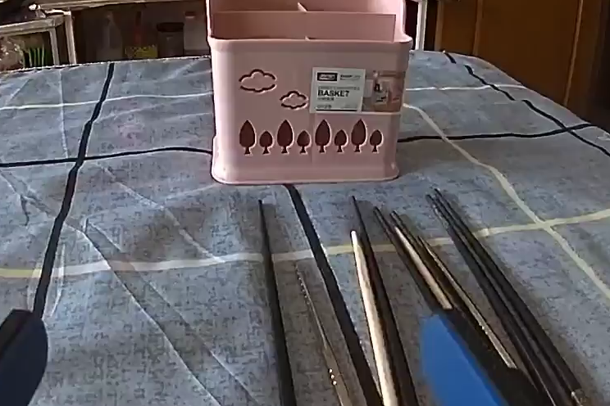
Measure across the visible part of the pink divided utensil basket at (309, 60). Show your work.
Real size: about 13.8 cm
Opposite edges: (213, 84), (404, 78)
Size in the image = sqrt((404 - 213)^2 + (84 - 78)^2) = 191 px
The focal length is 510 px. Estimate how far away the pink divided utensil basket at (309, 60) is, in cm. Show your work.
Distance from the camera = focal length * real size / size in the image = 510 * 13.8 / 191 = 36.8 cm
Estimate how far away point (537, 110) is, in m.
0.507
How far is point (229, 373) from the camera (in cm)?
21.7
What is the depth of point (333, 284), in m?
0.271
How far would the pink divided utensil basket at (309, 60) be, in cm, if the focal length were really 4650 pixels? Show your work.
Distance from the camera = focal length * real size / size in the image = 4650 * 13.8 / 191 = 336.0 cm
